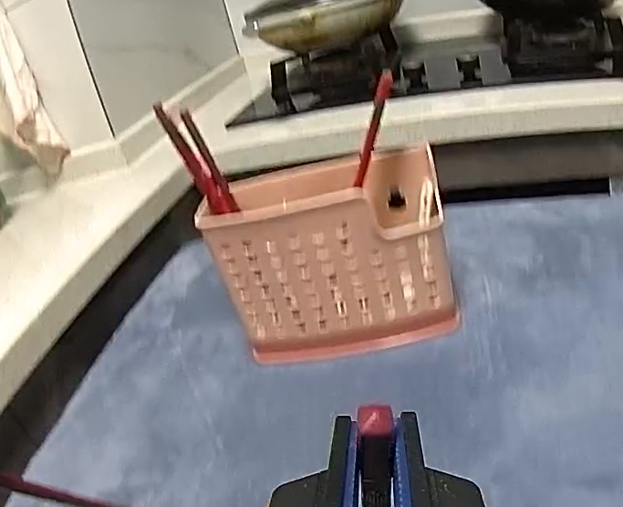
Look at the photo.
how far between the spot at [470, 315] and the spot at [351, 332]
In centimetres, please. Leave out the unit.
10.5

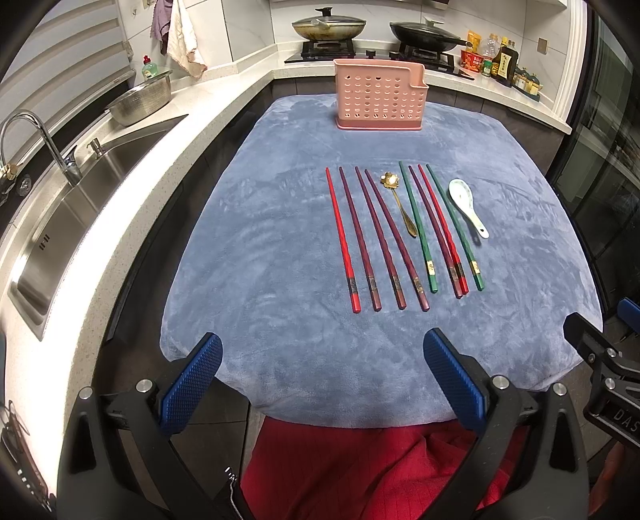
how far between the spot at [360, 221] and the spot at [465, 97]
In centimetres, please. Leave out the unit.
80.9

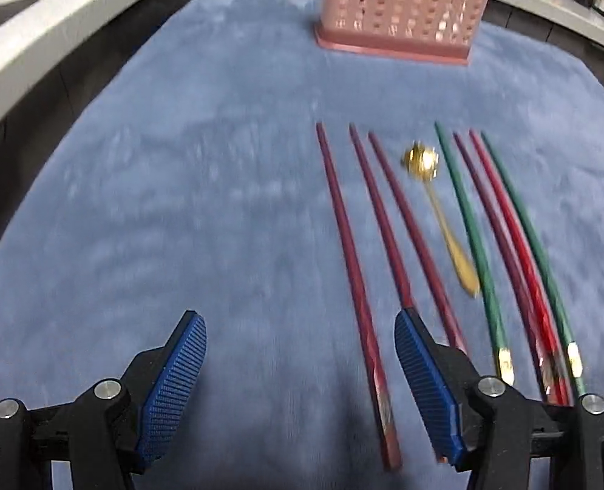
how far between the spot at [96, 222] and the spot at [362, 102]
In centimetres, please. Leave out the unit.
23.5

